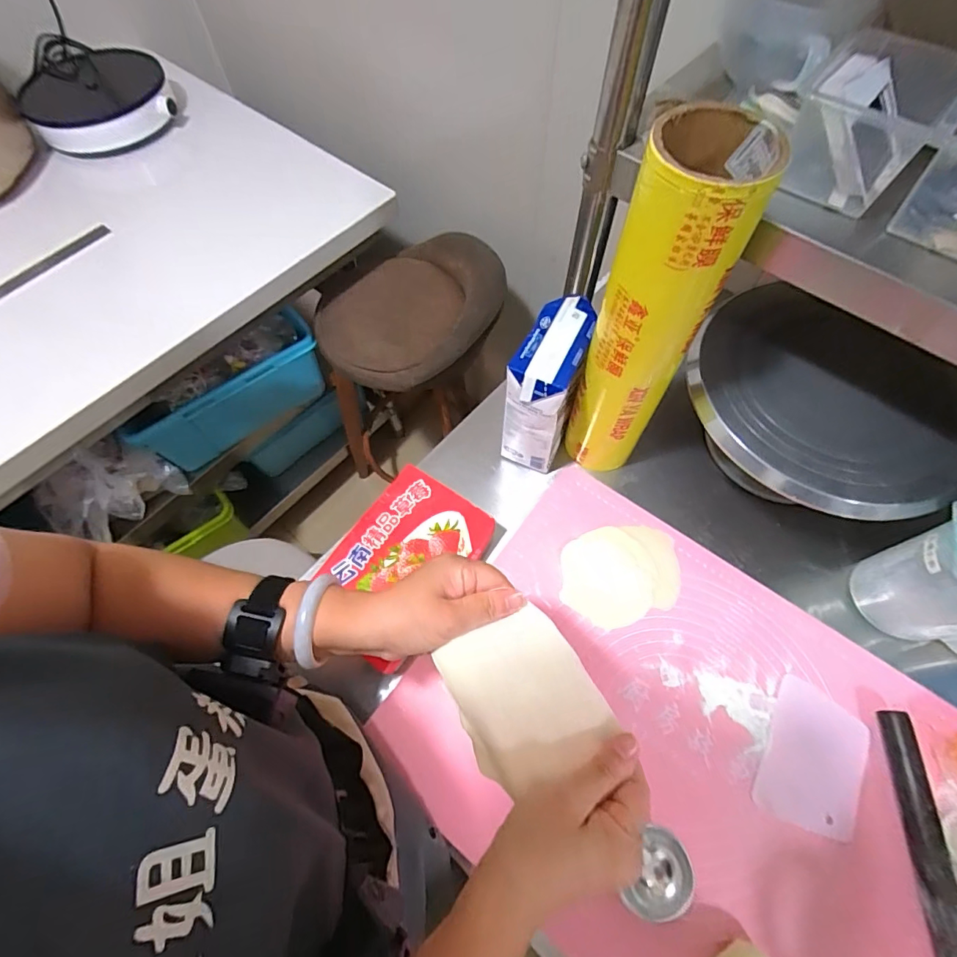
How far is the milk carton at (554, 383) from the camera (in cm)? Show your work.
Endpoints: (570, 295), (518, 465)
Actual size ~ 20.5 cm
Size in the image = sqrt((570 - 518)**2 + (465 - 295)**2) = 178 px
Focal length ~ 480 px
Depth = focal length * actual size / size in the image = 480 * 20.5 / 178 = 55.3 cm
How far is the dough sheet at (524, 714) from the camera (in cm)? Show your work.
Endpoints: (490, 623), (565, 776)
Actual size ~ 11.3 cm
Size in the image = sqrt((565 - 490)**2 + (776 - 623)**2) = 170 px
Depth = focal length * actual size / size in the image = 480 * 11.3 / 170 = 31.9 cm
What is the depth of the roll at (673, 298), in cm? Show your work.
Endpoints: (738, 105), (566, 452)
Actual size ~ 37.3 cm
Size in the image = sqrt((738 - 566)**2 + (452 - 105)**2) = 387 px
Depth = focal length * actual size / size in the image = 480 * 37.3 / 387 = 46.3 cm
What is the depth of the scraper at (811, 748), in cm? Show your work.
Endpoints: (821, 690), (788, 823)
Actual size ~ 13.2 cm
Size in the image = sqrt((821 - 788)**2 + (823 - 690)**2) = 137 px
Depth = focal length * actual size / size in the image = 480 * 13.2 / 137 = 46.2 cm
